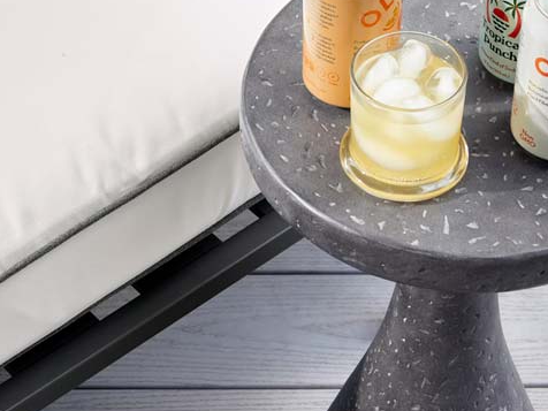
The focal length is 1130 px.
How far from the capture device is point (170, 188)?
39.2 inches

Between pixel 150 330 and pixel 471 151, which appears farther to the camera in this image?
pixel 150 330

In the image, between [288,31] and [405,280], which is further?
[288,31]

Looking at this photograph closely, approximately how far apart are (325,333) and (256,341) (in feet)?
0.27

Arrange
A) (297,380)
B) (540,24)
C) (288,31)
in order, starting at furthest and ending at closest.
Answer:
(297,380) > (288,31) > (540,24)

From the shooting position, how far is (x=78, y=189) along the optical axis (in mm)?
943

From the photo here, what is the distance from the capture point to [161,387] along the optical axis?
1330 millimetres

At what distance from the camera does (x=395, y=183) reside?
0.77 metres

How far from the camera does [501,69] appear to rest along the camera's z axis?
0.84m

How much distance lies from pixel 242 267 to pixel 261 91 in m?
0.24

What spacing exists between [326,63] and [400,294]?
236 mm

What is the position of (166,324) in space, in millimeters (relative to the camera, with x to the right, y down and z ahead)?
(-99, 109, 1046)

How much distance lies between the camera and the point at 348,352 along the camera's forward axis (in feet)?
4.39

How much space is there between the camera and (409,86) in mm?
766

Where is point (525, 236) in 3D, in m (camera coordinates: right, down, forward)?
(0.17, 0.02, 0.75)

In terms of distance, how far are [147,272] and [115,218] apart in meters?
0.09

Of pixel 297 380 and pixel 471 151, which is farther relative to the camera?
pixel 297 380

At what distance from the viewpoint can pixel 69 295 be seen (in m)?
0.99

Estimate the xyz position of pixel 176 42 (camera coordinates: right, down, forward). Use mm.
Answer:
(-86, -144, 998)

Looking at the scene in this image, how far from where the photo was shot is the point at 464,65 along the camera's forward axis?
0.77m

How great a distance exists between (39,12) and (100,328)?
0.29m

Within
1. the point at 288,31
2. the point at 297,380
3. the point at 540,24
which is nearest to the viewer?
the point at 540,24

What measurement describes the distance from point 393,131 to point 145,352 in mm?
700
